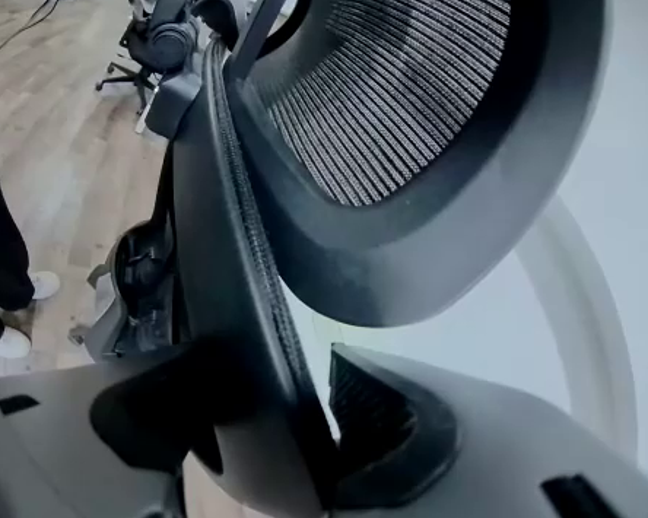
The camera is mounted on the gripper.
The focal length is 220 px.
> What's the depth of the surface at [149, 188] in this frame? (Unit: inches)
41.4 in, roughly.
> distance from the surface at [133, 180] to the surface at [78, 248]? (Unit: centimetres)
roughly 56.9 cm
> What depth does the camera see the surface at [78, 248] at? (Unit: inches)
Estimated at 24.4 in.
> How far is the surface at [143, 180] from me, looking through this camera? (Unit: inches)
Approximately 40.5 in.
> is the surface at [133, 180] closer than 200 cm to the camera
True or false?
True.
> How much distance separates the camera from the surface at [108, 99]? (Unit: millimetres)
I'd estimate 901 mm.
